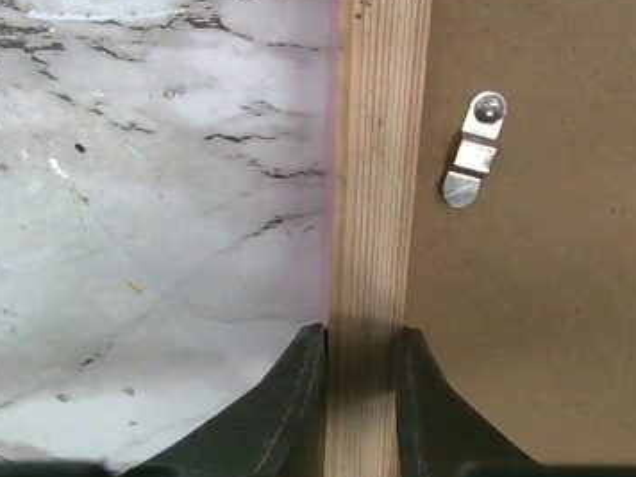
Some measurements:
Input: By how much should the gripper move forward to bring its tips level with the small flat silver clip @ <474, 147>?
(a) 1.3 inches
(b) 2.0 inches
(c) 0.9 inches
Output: (c)
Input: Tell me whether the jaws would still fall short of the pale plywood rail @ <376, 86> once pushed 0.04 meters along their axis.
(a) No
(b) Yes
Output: (a)
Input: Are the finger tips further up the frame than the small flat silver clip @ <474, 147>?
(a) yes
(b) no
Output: (b)
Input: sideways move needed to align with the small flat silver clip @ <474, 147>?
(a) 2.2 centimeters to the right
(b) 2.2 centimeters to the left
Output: (a)
